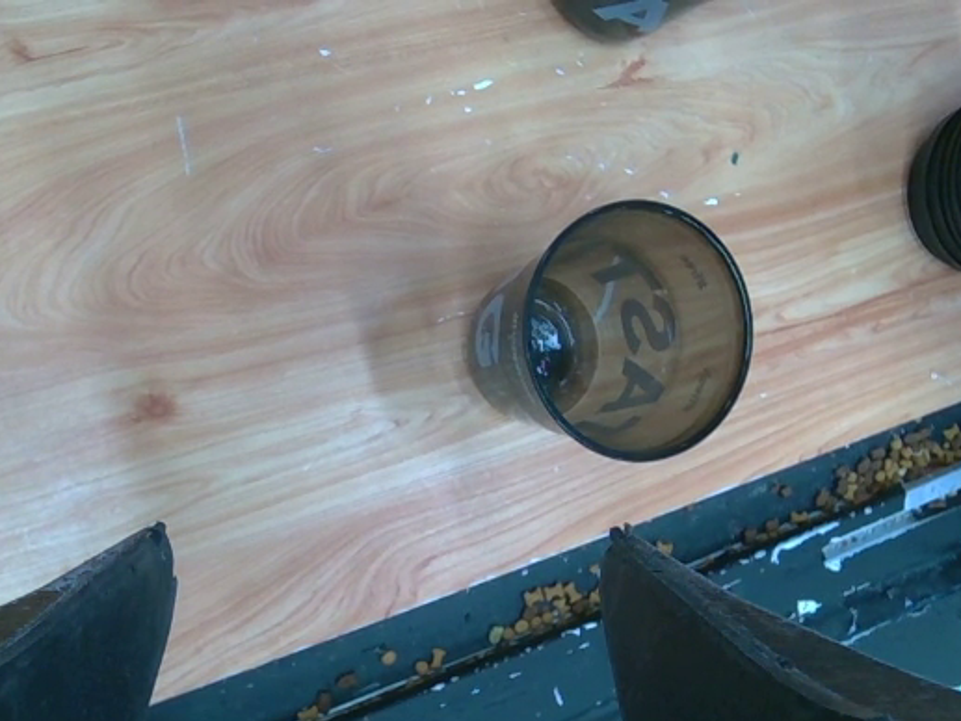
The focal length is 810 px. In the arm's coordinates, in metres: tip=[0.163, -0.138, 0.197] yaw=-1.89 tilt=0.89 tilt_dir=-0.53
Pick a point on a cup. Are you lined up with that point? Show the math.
Cup: pixel (614, 331)
Going straight down, the gripper lands at: (269, 482)
Gap right in the image ≈ 0.146 m
Gap up in the image ≈ 0.066 m
Image right, in the arm's axes = (cos(yaw), sin(yaw)) = (cos(-1.89), sin(-1.89)) = (-0.314, -0.949)
Image up, in the arm's axes = (-sin(yaw), cos(yaw)) = (0.949, -0.314)
Move = gap right × image right + gap up × image up = 0.146 × (-0.314, -0.949) + 0.066 × (0.949, -0.314) = (0.017, -0.159) m
New position = tip + move = (0.163, -0.138) + (0.017, -0.159) = (0.180, -0.297) m
Distance to move = √(0.017² + (-0.159)²) = 0.160 m
Lined up (within 0.02 m)? 0.160 ≥ 0.02, so no
